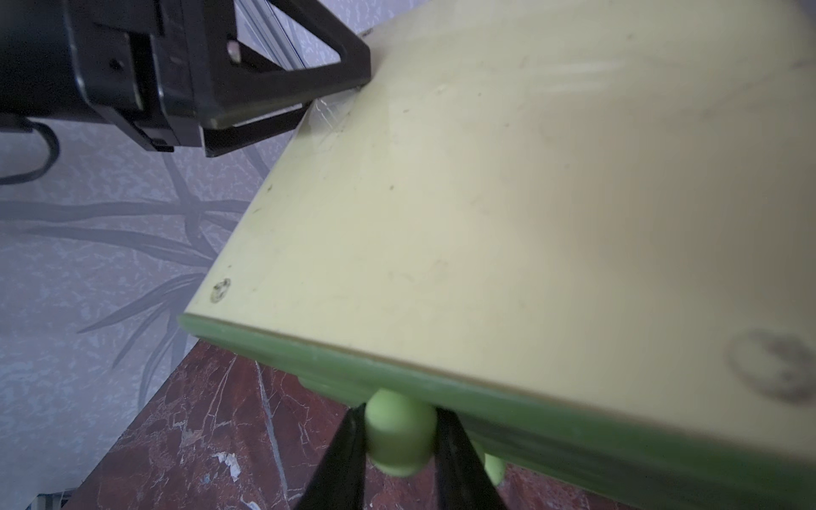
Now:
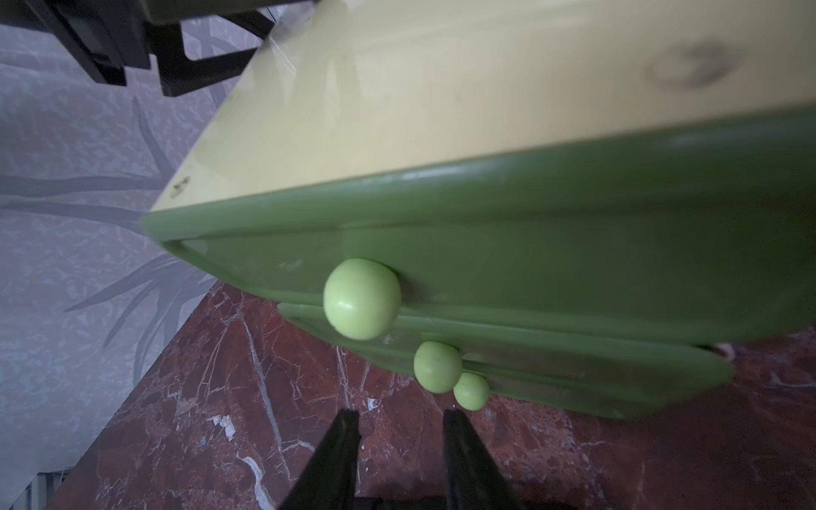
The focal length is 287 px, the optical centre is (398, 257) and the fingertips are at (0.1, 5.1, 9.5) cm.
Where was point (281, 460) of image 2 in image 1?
[286, 508]
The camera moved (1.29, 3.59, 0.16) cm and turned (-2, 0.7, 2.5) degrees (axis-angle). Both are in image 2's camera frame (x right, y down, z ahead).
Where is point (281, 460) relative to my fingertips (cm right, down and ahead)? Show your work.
Match in image 1: (286, 508)
Lens distortion: small
Without the rotation = (286, 508) rotated by (2, -0.7, -2.5) degrees = (296, 496)
Disparity in y = 496 - 460 = 36 px
Pixels from centre = 496 - 257 = 239 px
Depth = (focal length * move down - pixels from centre * move ahead) / disparity = (287 * 3.59 - 239 * 0.16) / 36 = (1030.33 - 38.24) / 36 = 992.09 / 36 = 27.6 cm
Right of the camera ~ -11.3 cm
Down from the camera ~ 18.3 cm
From the fingertips = (right, down, depth) - fingertips = (-11.3, 18.3, 27.6) - (0.1, 5.1, 9.5) = (-11.4, 13.2, 18.1) cm
Would closing now pinch that exact spot? no
